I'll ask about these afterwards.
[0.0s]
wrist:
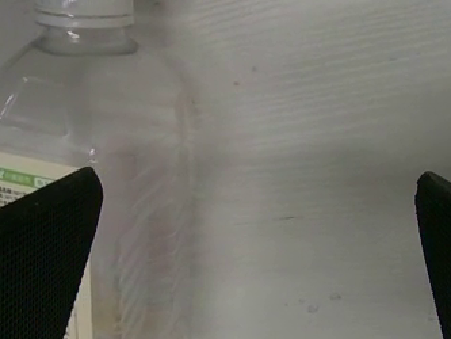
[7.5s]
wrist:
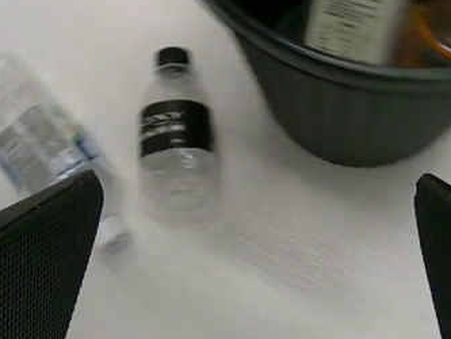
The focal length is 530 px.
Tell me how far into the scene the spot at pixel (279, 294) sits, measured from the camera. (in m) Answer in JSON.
{"result_m": 0.445}

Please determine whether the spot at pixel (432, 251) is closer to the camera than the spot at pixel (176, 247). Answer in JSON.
{"result": true}

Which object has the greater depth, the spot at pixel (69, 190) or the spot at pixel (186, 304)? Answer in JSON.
{"result": "spot at pixel (186, 304)"}

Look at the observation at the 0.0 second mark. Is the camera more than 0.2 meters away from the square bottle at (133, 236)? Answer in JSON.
{"result": true}

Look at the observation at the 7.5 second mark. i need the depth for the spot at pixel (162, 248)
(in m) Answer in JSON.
{"result_m": 0.471}

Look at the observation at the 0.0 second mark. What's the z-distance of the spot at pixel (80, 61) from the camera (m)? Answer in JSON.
{"result_m": 0.216}

